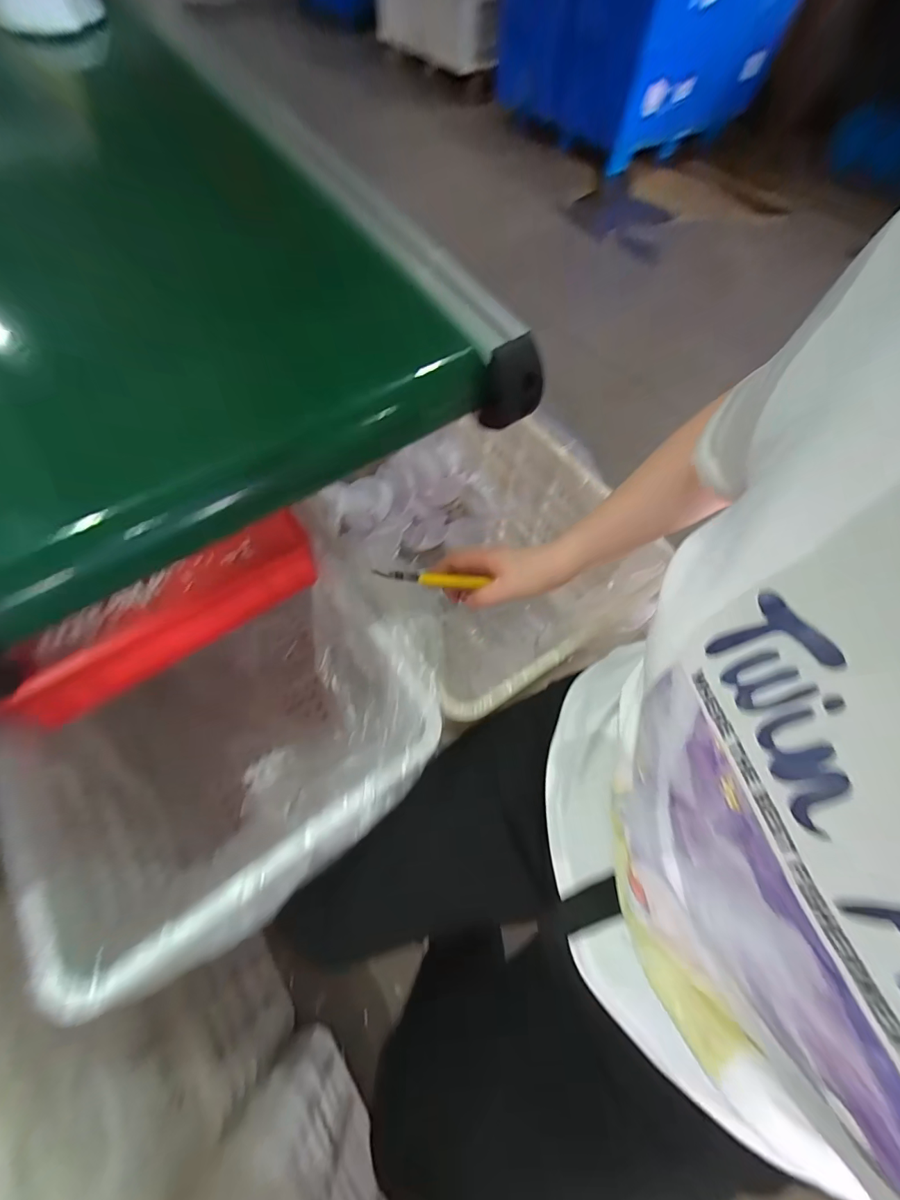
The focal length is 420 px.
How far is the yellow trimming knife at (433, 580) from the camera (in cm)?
43.8
